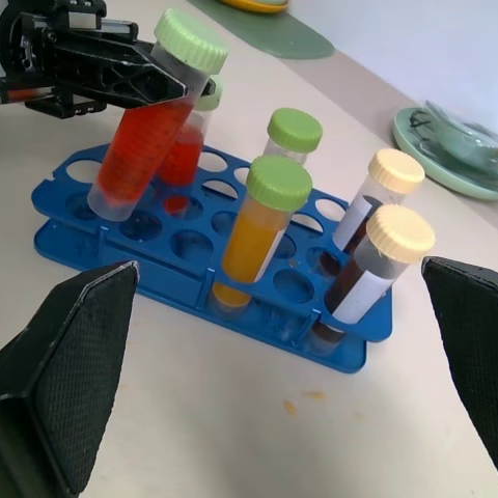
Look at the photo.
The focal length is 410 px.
Q1. Which way, left or right in the image, would the ribbed cream cap located at 398,232 be shoved if the green cap located at 279,182 were pushed straight into it?
a. left
b. right
A1. b

Q2. If the ribbed cream cap located at 398,232 shifted slightly left in the frame, would the horizontal distance between the ribbed cream cap located at 398,232 and the green cap located at 279,182 shrink?
a. yes
b. no
A2. a

